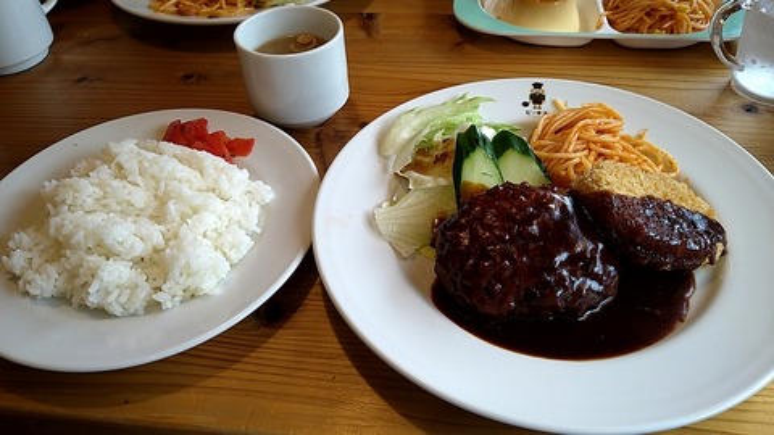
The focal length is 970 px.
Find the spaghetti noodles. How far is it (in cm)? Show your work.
Pixel: (592, 144)
Edges: (531, 134), (676, 161)
Span in the image = sqrt((676 - 531)^2 + (161 - 134)^2) = 147 px
Physical span: about 9.5 cm
Depth = focal length * physical span / span in the image = 970 * 9.5 / 147 = 62.7 cm
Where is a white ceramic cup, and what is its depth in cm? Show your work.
Pixel: (294, 71)
Edges: (273, 8), (315, 124)
Span in the image = sqrt((315 - 273)^2 + (124 - 8)^2) = 123 px
Physical span: about 8.2 cm
Depth = focal length * physical span / span in the image = 970 * 8.2 / 123 = 64.7 cm
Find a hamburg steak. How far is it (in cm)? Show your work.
Pixel: (523, 256)
Edges: (436, 239), (618, 274)
Span in the image = sqrt((618 - 436)^2 + (274 - 239)^2) = 185 px
Physical span: about 9.9 cm
Depth = focal length * physical span / span in the image = 970 * 9.9 / 185 = 51.9 cm
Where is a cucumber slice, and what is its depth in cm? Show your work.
Pixel: (473, 165)
Edges: (470, 197), (474, 126)
Span in the image = sqrt((474 - 470)^2 + (197 - 126)^2) = 71 px
Physical span: about 4.3 cm
Depth = focal length * physical span / span in the image = 970 * 4.3 / 71 = 58.7 cm
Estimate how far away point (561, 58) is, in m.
0.742
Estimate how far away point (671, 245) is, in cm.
52.5
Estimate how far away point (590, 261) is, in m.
0.517
